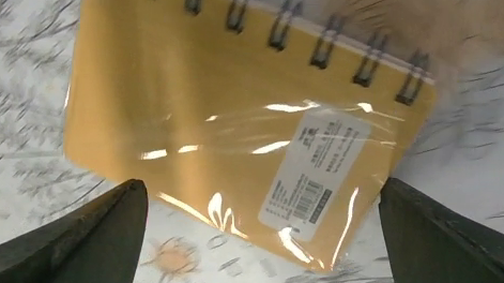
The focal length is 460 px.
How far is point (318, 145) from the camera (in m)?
0.14
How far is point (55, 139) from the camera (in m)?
0.18
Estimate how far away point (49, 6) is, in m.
0.15
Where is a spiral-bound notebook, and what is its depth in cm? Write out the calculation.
Position in the image: (235, 106)
Opposite edges: (78, 37), (390, 171)
Apparent span = √((390 − 78)² + (171 − 37)²) = 340 px
Actual span ≈ 10.6 cm
Depth = focal length × actual span ÷ apparent span = 460 × 10.6 ÷ 340 = 14.3 cm
